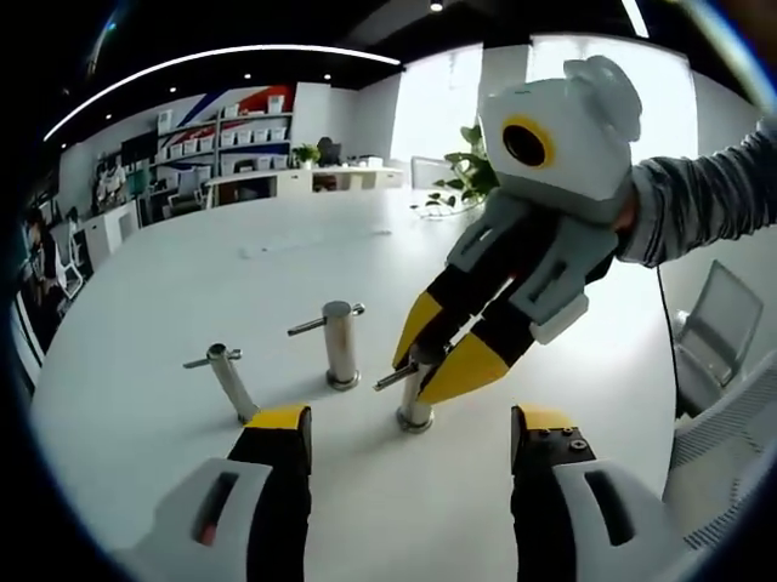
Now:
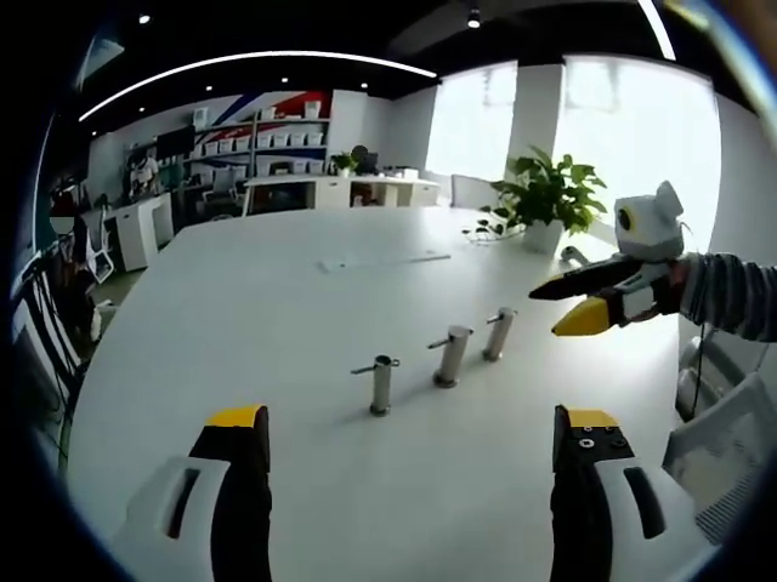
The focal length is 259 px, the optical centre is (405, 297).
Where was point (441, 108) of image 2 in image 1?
[405, 95]
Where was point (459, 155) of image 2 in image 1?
[424, 140]
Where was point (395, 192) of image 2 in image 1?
[359, 182]
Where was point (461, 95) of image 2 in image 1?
[426, 80]
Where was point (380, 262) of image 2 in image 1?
[308, 243]
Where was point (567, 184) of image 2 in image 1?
hidden
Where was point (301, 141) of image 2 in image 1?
[264, 137]
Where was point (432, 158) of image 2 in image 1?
[397, 145]
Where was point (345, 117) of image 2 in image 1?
[308, 109]
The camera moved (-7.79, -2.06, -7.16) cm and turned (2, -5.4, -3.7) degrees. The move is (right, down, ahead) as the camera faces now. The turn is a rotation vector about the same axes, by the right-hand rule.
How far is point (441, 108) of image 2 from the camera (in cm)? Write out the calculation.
Match in image 1: (405, 95)
Lens distortion: too large to triangulate
Estimated depth: about 348.1 cm
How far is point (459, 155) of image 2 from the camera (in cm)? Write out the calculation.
Match in image 1: (424, 140)
Lens distortion: too large to triangulate
Estimated depth: about 338.9 cm
